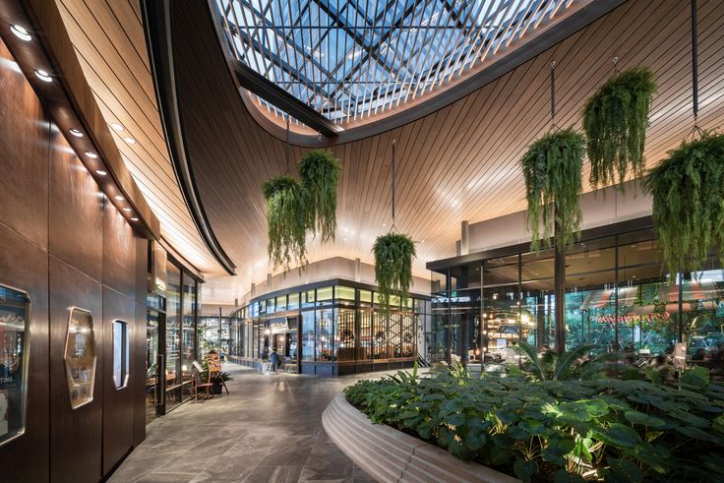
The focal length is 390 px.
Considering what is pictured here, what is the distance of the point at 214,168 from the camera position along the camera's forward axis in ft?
23.0

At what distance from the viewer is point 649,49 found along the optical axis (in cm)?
506

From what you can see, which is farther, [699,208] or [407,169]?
[407,169]

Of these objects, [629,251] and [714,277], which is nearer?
[714,277]

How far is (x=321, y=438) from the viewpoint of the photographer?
20.8ft

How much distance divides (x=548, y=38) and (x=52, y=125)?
5.50 meters

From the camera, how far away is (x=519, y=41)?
18.2 feet

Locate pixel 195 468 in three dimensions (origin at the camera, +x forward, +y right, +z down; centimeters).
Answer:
(502, -212, 289)

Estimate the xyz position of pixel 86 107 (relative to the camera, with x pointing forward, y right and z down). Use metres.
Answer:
(3.25, -2.27, -1.10)

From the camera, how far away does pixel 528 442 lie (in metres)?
3.47

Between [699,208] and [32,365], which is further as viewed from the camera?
[699,208]

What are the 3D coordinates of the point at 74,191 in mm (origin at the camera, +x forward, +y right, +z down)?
(3795, -2771, -483)

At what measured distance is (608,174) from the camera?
13.3 feet

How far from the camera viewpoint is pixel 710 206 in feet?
11.2

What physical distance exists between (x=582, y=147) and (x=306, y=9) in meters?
4.04

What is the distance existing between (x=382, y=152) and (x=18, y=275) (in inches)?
246

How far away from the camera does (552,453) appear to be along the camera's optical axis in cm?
267

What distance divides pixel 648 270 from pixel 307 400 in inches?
341

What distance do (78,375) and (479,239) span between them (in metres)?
11.4

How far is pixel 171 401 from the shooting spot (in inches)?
373

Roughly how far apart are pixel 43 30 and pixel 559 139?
4470 millimetres

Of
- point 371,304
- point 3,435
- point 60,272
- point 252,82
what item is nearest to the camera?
point 3,435

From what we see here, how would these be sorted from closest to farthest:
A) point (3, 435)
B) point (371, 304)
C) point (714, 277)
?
1. point (3, 435)
2. point (714, 277)
3. point (371, 304)
